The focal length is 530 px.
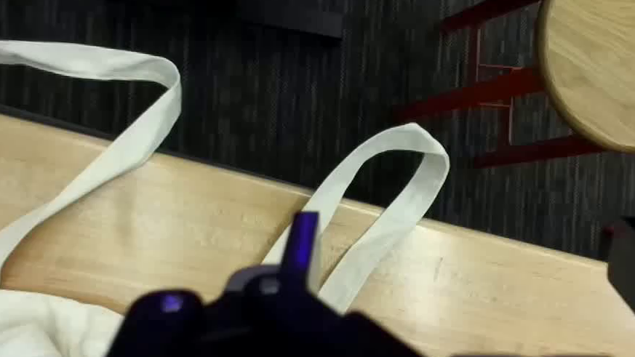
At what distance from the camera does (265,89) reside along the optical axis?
130.4 centimetres

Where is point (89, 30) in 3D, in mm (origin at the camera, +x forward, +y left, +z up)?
(1238, 502, 330)

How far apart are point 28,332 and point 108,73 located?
0.182 meters

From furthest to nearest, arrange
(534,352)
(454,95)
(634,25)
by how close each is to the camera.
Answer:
(454,95) → (634,25) → (534,352)

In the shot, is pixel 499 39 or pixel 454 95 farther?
pixel 499 39

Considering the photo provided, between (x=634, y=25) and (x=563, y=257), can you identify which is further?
(x=634, y=25)

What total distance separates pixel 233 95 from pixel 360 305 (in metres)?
0.969

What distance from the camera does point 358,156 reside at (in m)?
0.392

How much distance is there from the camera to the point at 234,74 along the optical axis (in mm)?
1291

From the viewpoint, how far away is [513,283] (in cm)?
41.6

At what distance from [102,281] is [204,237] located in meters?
0.071

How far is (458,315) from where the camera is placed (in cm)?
40.8

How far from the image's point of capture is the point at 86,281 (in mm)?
376

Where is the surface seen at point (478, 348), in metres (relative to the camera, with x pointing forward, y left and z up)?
(0.411, -0.127, -0.134)

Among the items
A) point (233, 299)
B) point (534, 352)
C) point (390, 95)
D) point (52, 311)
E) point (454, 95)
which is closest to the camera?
point (233, 299)

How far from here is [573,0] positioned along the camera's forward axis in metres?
0.771

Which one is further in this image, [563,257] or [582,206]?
[582,206]

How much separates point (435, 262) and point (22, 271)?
0.285 meters

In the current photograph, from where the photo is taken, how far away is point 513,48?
4.651 feet

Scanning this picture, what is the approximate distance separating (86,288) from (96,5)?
3.393 ft

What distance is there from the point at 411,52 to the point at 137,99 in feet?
2.205

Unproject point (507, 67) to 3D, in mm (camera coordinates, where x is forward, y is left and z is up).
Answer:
(1398, -513, 300)

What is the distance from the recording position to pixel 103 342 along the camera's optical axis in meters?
0.367
